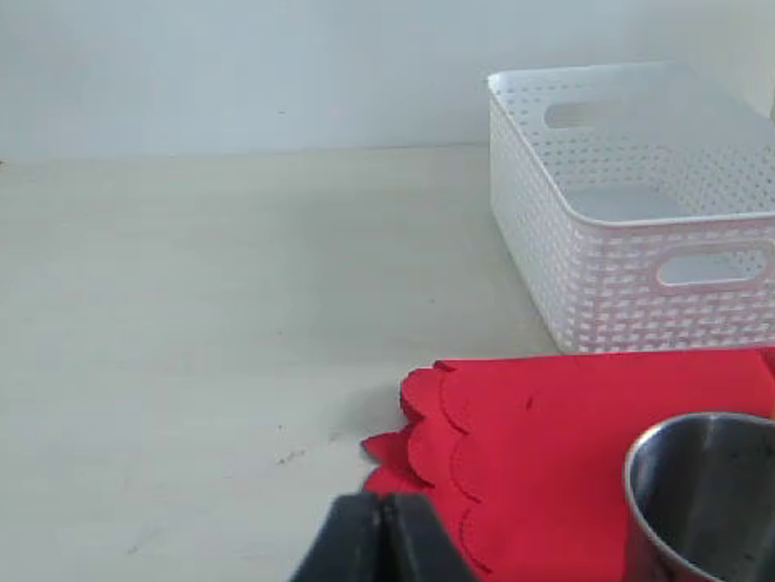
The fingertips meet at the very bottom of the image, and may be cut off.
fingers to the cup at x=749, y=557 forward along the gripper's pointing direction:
5.9in
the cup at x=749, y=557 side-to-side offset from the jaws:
right 5.2in
